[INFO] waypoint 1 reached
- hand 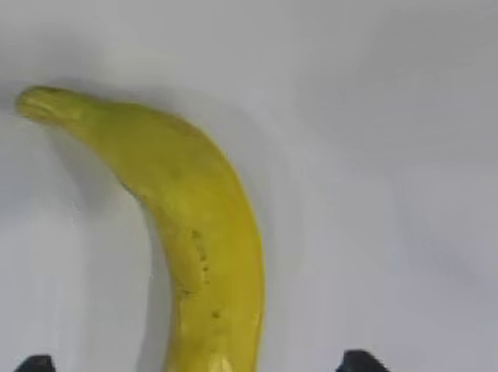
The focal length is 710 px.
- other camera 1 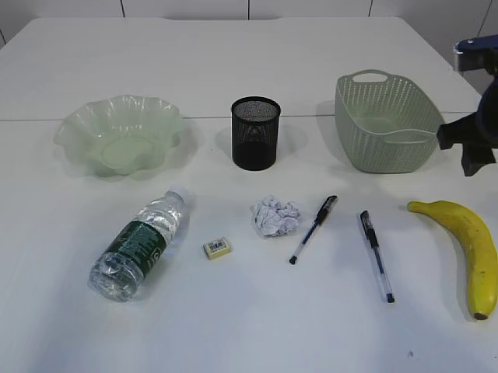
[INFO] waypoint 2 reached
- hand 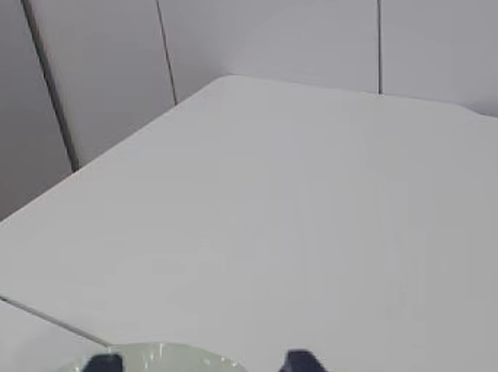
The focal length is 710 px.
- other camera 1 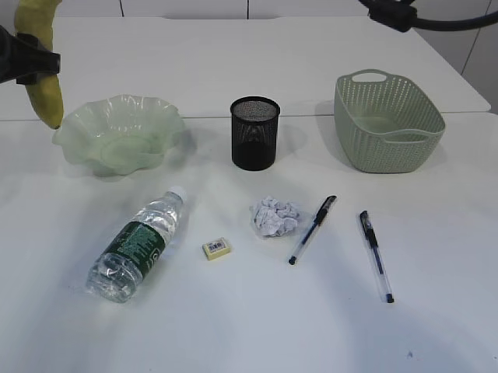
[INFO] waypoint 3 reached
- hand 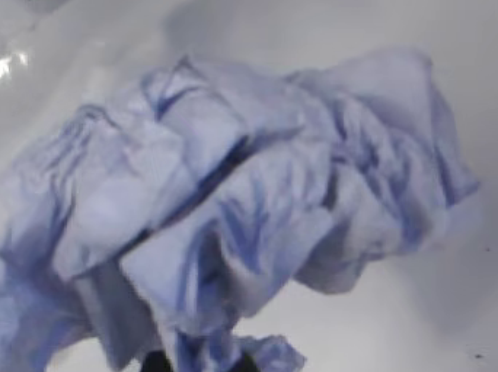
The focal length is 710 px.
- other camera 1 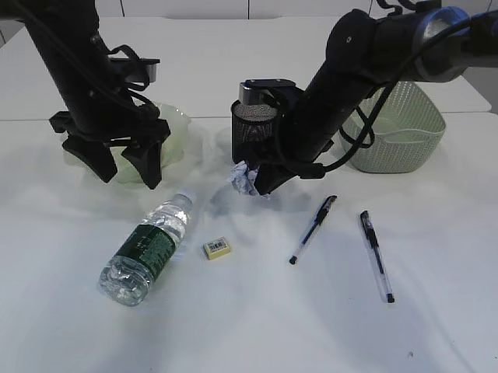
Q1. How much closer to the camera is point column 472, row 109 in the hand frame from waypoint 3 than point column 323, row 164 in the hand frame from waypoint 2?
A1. 0.748 m

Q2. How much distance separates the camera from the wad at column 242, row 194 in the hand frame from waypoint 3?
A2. 0.096 m

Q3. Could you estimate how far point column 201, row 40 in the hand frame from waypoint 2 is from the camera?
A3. 1.257 m

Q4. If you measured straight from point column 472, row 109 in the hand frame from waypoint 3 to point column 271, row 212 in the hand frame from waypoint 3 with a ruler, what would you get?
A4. 0.102 m

